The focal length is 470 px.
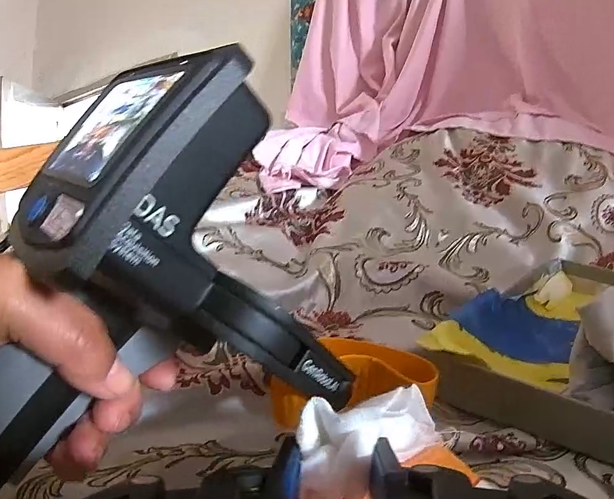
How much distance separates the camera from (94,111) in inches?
6.02

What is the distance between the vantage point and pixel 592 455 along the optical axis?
8.14 inches

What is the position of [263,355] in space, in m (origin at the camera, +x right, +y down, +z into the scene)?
(-0.015, 0.035, 0.152)

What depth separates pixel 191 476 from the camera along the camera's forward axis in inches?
7.72

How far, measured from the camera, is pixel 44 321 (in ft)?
0.394

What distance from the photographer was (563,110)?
0.803 m

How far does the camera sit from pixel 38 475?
17.8 centimetres

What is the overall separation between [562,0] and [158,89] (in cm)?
101.2

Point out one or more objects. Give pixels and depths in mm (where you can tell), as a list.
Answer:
- crumpled white cloth (367, 422): 124 mm
- orange band (380, 366)

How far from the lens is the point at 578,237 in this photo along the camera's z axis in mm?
475

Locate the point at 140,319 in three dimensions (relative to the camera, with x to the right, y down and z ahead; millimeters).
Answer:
(-55, 22, 147)

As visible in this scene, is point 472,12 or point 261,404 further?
point 472,12

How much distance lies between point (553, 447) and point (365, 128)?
80.4cm

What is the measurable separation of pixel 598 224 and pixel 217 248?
433mm

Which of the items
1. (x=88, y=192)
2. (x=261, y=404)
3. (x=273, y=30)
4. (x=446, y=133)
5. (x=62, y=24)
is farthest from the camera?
(x=62, y=24)

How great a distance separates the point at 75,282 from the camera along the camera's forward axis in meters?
0.113

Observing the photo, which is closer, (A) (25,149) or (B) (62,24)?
(A) (25,149)

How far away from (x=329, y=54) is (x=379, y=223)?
0.737m
